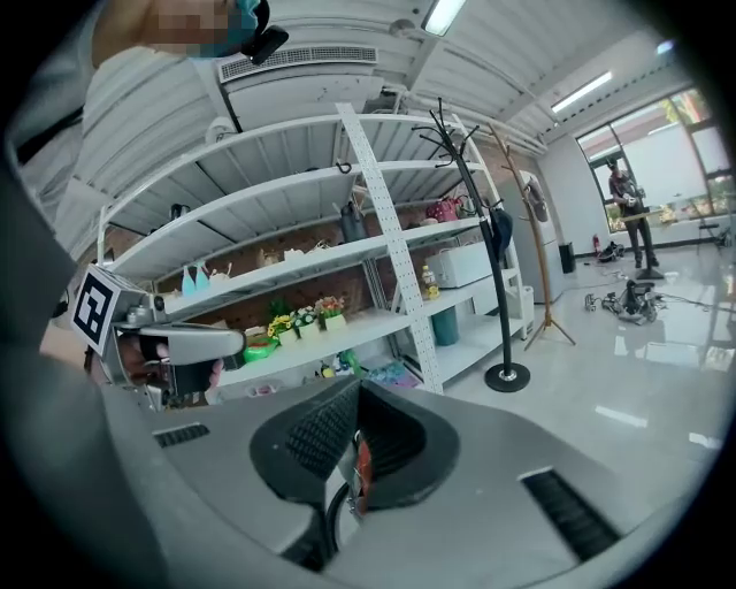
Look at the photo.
For this image, is the point at (281, 362) less than 500 mm away from the camera? (yes/no) no
what is distance of the point at (403, 184) to the camera
(in millimetres) 1141 mm
Find the depth of the point at (347, 353). (in millimetres) 1173 mm
Is the point at (405, 284) less than 2000 mm from the camera? (yes/no) yes
The point at (269, 251) vs the point at (291, 194), which is nearer the lens? the point at (291, 194)
Depth estimate for the point at (406, 265), please. (in millimetres) 858 mm
